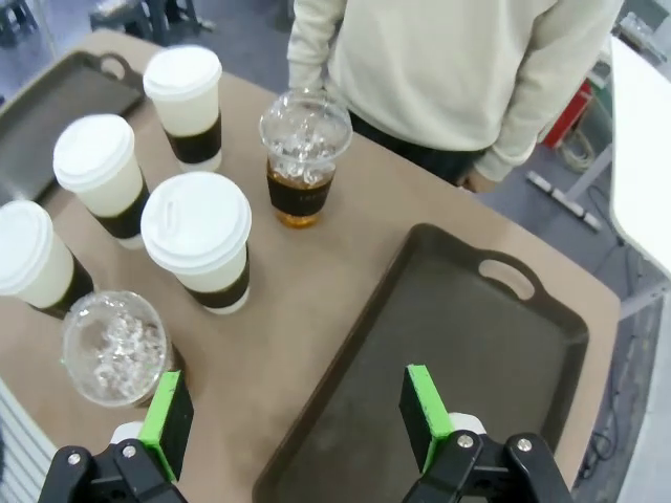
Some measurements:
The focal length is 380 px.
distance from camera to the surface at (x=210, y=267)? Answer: 273 mm
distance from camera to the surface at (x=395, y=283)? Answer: 450 mm
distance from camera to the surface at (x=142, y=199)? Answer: 376 mm
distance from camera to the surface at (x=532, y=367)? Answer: 423 mm
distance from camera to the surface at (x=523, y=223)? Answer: 1669 mm
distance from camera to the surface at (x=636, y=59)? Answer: 989 mm
